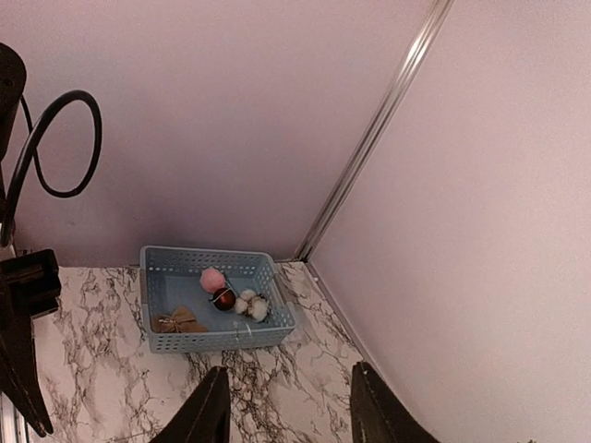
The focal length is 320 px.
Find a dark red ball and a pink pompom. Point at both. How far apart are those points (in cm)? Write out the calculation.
Dark red ball: pixel (224, 297), depth: about 64.2 cm
Pink pompom: pixel (213, 280), depth: about 66.0 cm
Offset in the image plane: about 4.3 cm
Depth offset = 66.0 - 64.2 = 1.8 cm
Total distance = sqrt(offset in the image plane^2 + depth offset^2) = sqrt(4.3^2 + 1.8^2) = 4.7 cm
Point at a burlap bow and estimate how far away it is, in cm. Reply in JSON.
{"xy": [178, 321], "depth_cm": 57.1}
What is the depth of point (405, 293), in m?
0.662
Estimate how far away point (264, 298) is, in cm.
68.7
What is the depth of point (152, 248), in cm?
60.4
